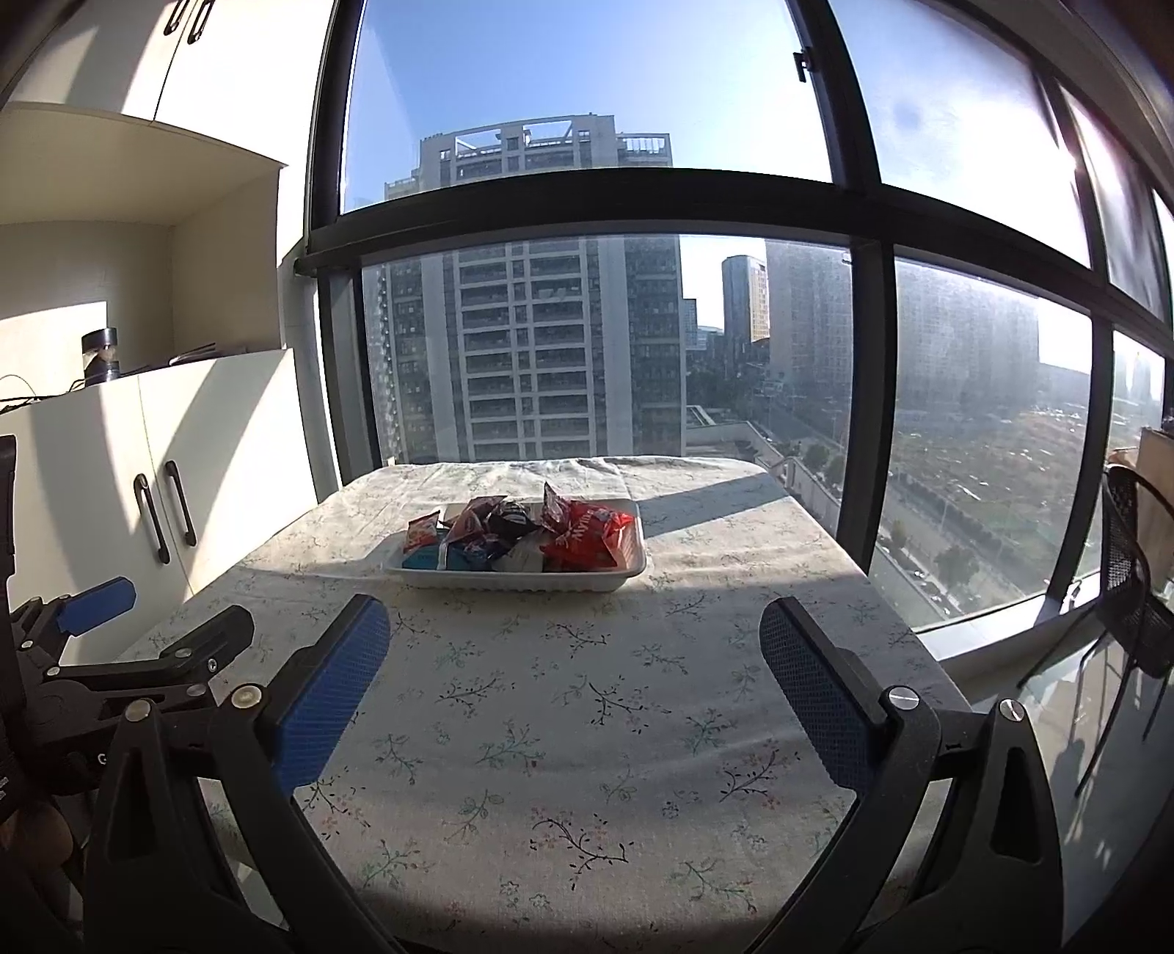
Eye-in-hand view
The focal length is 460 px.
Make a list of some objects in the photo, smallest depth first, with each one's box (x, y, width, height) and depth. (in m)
red snack bag: [542, 501, 93, 71]; 0.443 m
black snack package: [485, 500, 54, 45]; 0.464 m
blue snack package: [401, 511, 41, 59]; 0.484 m
white cabinet: [139, 351, 177, 240]; 0.587 m

